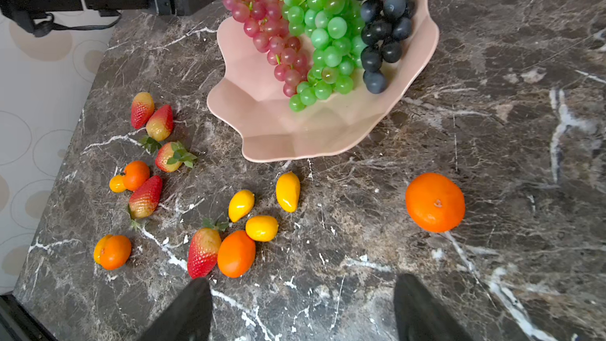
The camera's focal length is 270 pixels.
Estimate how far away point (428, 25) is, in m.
0.223
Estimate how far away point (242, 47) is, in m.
0.351
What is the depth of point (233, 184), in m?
0.349
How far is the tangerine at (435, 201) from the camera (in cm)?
20.1
